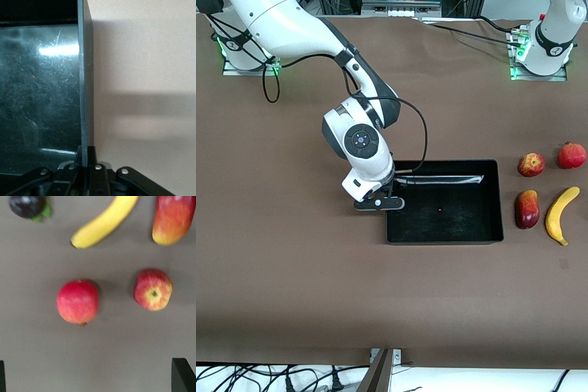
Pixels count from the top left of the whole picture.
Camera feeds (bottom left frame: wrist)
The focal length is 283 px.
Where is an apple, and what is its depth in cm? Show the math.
Pixel: (153, 288)
Edges: (147, 310), (158, 270)
Apparent size = √((158 − 147)² + (310 − 270)²) = 41 px
Actual size ≈ 7.1 cm
Distance = focal length × actual size / apparent size = 283 × 7.1 / 41 = 49.0 cm
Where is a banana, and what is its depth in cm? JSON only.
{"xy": [113, 204], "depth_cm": 45.9}
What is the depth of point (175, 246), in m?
0.512
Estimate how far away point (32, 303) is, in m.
0.564
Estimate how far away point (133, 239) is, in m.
0.511
